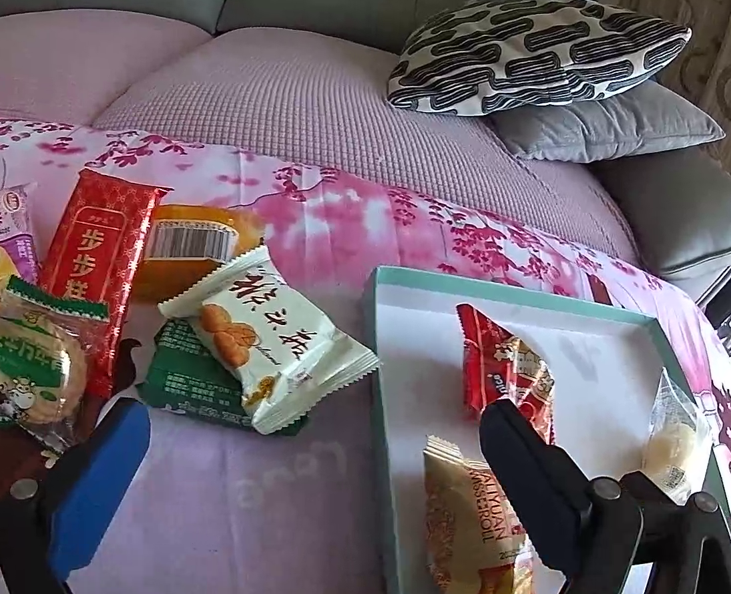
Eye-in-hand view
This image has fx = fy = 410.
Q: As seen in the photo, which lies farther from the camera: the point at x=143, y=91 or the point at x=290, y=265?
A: The point at x=143, y=91, I'd say.
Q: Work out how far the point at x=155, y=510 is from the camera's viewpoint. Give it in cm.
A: Roughly 13.8 cm from the viewpoint.
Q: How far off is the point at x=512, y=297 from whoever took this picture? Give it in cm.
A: Looks like 26.9 cm.
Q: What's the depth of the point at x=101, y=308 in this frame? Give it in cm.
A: Roughly 15.0 cm.
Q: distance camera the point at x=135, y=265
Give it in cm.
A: The camera is 18.0 cm from the point at x=135, y=265.
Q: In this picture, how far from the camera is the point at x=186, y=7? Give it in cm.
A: Around 65.8 cm.
